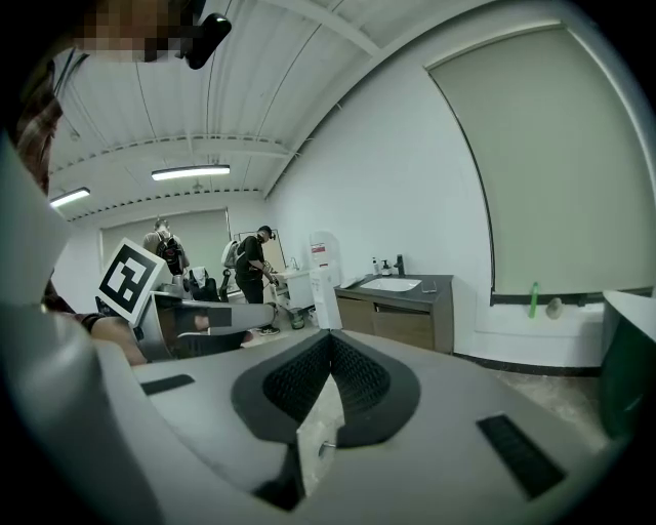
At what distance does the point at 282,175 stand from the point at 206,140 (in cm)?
168.0

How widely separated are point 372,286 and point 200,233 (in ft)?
13.695

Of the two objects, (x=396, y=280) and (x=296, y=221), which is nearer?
(x=396, y=280)

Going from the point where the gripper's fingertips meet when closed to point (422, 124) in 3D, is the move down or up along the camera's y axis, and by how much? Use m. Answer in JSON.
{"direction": "up", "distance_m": 1.069}

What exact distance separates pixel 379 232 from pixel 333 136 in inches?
53.31

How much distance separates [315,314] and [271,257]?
209.3cm

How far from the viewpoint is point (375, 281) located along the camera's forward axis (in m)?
1.278

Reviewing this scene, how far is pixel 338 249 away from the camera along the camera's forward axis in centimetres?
195.8

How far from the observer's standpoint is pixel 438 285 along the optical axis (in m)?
0.834

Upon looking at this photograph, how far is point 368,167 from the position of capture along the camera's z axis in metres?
1.360

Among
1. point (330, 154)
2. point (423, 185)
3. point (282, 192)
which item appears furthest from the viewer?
point (282, 192)

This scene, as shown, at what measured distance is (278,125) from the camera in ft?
5.892

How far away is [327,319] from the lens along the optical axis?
6.217 ft

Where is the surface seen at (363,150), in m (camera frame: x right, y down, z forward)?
(0.328, -1.075, 1.353)

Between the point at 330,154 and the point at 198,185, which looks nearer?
the point at 330,154

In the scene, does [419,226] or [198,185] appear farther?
[198,185]

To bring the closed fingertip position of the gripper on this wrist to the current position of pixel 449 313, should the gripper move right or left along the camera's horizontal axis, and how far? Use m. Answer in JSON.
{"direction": "right", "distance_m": 0.829}

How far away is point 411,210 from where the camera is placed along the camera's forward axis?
1.123 metres

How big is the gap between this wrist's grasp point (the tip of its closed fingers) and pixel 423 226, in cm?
123.6

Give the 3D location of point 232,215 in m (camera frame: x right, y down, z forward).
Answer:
(-2.573, -1.091, 3.583)

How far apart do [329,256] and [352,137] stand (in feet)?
4.688

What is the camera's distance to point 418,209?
42.30 inches

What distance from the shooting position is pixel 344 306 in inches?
48.43

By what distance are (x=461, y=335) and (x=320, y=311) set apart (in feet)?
5.261

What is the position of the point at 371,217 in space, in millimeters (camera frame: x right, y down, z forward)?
(400, -387, 1456)

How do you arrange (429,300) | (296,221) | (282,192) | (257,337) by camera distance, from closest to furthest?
(429,300)
(257,337)
(296,221)
(282,192)

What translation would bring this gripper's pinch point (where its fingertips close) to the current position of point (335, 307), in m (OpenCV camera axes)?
(0.074, 0.593, 1.851)
